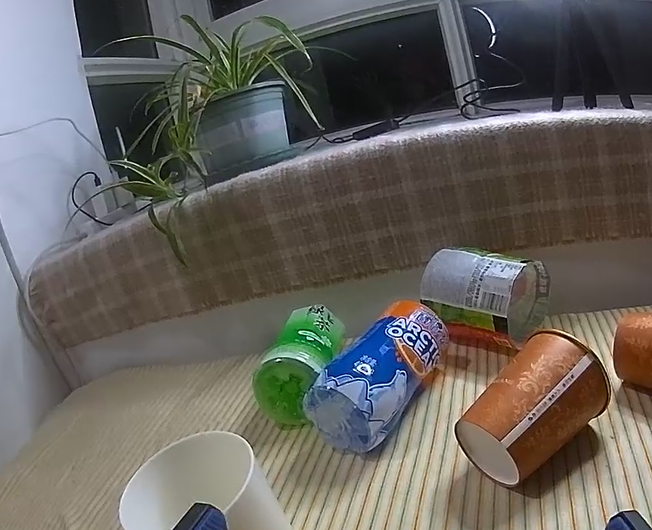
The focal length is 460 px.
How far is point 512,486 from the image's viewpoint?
0.772ft

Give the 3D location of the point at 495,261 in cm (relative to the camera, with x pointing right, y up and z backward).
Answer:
(14.5, 0.6, -37.7)

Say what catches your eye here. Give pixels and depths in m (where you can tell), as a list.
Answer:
- blue bottle (379, 386): 0.299 m
- plaid-covered sill (408, 216): 0.452 m
- green bottle (297, 364): 0.350 m
- potted plant (238, 120): 0.595 m
- clear labelled bottle (482, 290)

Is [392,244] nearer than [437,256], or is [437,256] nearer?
[437,256]

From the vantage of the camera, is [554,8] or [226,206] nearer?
[226,206]

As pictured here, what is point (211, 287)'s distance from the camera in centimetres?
53.8

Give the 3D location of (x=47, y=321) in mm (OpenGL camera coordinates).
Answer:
(-451, -59, -631)

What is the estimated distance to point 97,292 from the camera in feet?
1.92

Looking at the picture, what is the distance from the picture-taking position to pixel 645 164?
14.43 inches

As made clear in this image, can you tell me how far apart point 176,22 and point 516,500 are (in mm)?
1396

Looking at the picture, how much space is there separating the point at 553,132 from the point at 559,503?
33.2 centimetres

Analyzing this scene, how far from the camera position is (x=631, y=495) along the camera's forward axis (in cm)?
19.3

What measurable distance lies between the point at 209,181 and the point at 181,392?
0.27m

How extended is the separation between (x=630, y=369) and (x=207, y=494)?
29.5 centimetres

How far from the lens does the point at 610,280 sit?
41.6cm

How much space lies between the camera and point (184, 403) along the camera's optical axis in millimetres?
467

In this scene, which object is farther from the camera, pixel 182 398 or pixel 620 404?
pixel 182 398

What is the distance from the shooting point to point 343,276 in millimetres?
491
